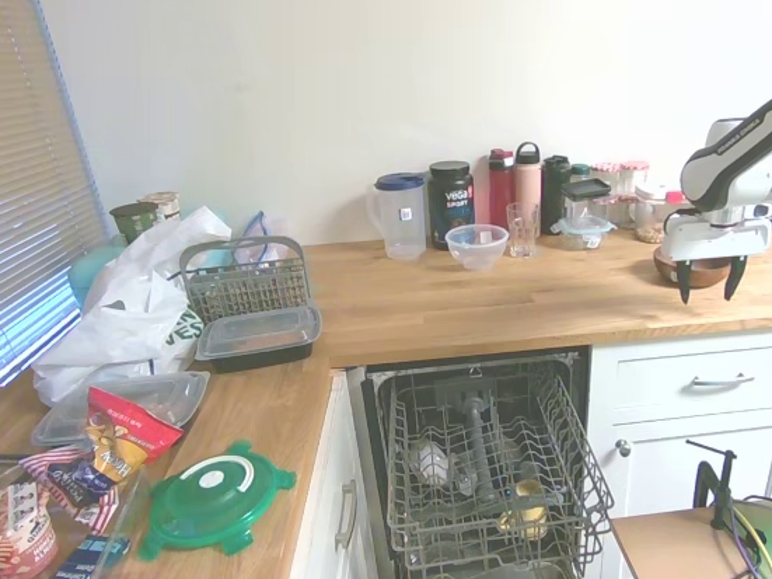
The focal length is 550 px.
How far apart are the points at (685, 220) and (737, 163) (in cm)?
22.2
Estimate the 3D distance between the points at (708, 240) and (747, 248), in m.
0.081
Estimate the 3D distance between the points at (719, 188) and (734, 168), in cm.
4.2
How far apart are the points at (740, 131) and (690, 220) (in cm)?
24.7
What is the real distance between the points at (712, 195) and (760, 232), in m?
0.242
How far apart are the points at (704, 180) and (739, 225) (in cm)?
21.4
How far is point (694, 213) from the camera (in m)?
1.007
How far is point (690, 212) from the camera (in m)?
1.006
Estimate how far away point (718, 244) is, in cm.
102.1
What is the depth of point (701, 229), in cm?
100.7
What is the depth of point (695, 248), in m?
1.021
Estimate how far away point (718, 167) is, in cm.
82.9
